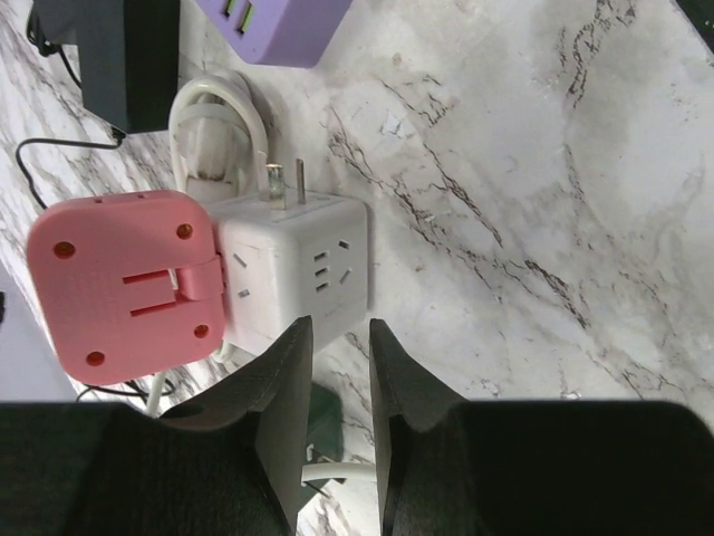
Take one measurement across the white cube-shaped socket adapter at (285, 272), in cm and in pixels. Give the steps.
Real span ≈ 5.9 cm
Opposite edges: (226, 280), (367, 261)
Span in pixels = √((367 - 226)² + (280 - 261)²) = 142 px
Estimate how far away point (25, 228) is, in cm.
49.0
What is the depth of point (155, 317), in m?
0.154
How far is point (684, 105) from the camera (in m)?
0.117
